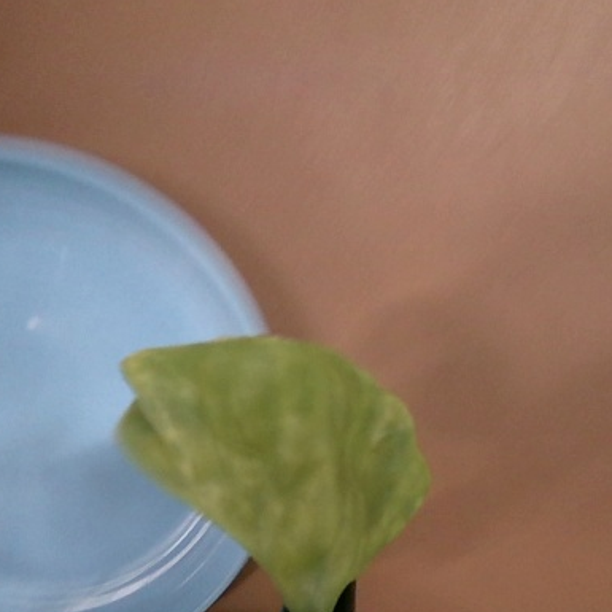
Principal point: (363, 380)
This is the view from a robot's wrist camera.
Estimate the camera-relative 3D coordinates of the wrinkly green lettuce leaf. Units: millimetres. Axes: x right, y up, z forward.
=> (-22, -10, 131)
